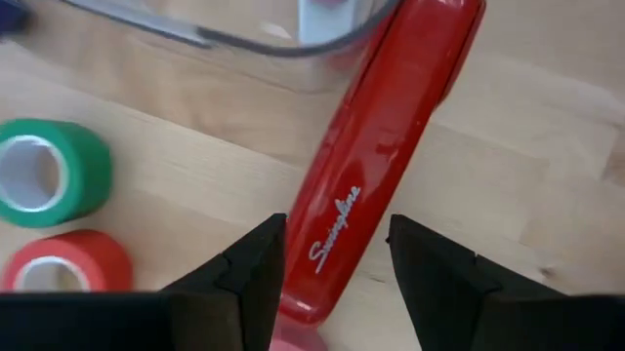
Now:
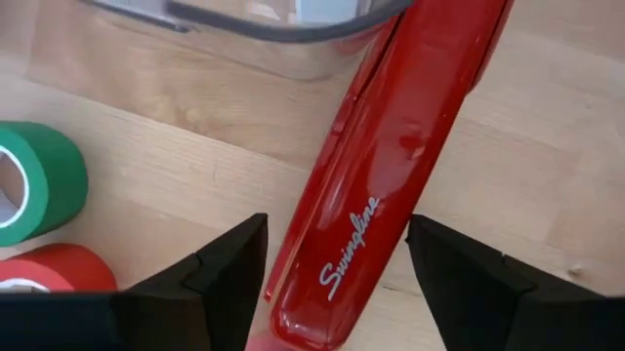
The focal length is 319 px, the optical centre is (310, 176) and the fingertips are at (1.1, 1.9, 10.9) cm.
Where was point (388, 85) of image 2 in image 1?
[369, 93]
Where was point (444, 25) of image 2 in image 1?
[418, 44]
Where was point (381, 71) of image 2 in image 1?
[366, 83]
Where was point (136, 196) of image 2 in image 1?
[153, 189]
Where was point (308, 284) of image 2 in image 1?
[299, 259]
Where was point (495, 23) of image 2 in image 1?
[462, 43]
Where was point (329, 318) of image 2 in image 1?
[316, 290]
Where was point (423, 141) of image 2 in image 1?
[398, 144]
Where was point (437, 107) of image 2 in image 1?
[409, 112]
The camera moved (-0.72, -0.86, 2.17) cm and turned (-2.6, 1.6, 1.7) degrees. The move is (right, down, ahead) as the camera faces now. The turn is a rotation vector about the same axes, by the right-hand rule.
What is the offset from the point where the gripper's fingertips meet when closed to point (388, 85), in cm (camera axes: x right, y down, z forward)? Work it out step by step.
Match in image 1: (369, 93)
Lens distortion: small
Corrected for the turn = (369, 93) rotated by (2.6, -1.6, -1.7) degrees = (358, 76)
Disparity in x = 358 - 388 = -30 px
Pixels from centre = 358 - 310 = 48 px
Depth = (focal length * move right - pixels from centre * move ahead) / disparity = (319 * (-0.72) - 48 * 2.17) / (-30) = (-229.68 - 104.16) / (-30) = -333.84 / (-30) = 11.1 cm
Right of the camera = (x - centre x) * depth / focal length = (388 - 310) * 11.1 / 319 = 2.7 cm
Down from the camera = (y - centre y) * depth / focal length = (85 - 176) * 11.1 / 319 = -3.2 cm
Offset = (right, down, depth) - fingertips = (2.7, -3.2, 11.1) - (1.1, 1.9, 10.9) = (1.6, -5.1, 0.2) cm
Is that point where the fingertips would close? no
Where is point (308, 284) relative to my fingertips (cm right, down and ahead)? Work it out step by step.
Match in image 1: (299, 259)
Lens distortion: small
Corrected for the turn = (299, 259) rotated by (2.6, -1.6, -1.7) degrees = (292, 244)
Disparity in y = 244 - 284 = -40 px
Pixels from centre = 244 - 176 = 68 px
Depth = (focal length * move down - pixels from centre * move ahead) / disparity = (319 * (-0.86) - 68 * 2.17) / (-40) = (-274.34 - 147.56) / (-40) = -421.9 / (-40) = 10.5 cm
Right of the camera = (x - centre x) * depth / focal length = (308 - 310) * 10.5 / 319 = -0.1 cm
Down from the camera = (y - centre y) * depth / focal length = (284 - 176) * 10.5 / 319 = 3.6 cm
Offset = (right, down, depth) - fingertips = (-0.1, 3.6, 10.5) - (1.1, 1.9, 10.9) = (-1.2, 1.7, -0.4) cm
Is that point where the fingertips would close? maybe
